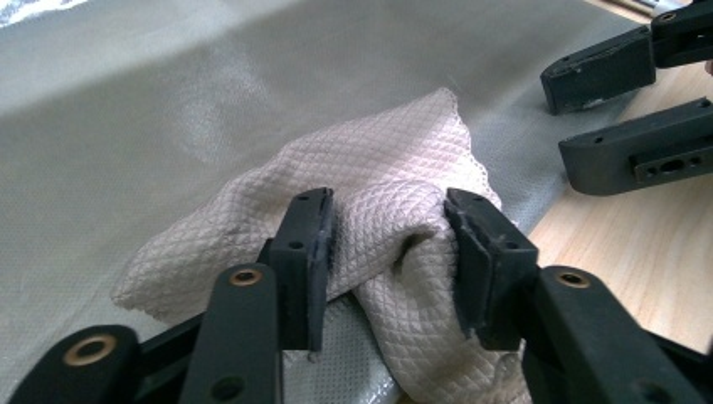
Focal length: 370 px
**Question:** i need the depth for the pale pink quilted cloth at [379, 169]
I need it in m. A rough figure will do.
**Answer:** Estimated at 0.10 m.

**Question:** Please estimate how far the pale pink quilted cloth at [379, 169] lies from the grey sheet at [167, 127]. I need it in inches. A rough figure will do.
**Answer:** Roughly 4 in.

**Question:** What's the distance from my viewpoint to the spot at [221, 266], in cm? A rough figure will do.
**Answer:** Close to 9 cm.

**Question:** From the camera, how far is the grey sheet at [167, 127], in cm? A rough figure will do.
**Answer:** Looks like 16 cm.

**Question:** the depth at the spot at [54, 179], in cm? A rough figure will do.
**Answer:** Around 14 cm.

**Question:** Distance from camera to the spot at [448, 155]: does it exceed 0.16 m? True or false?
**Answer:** False.

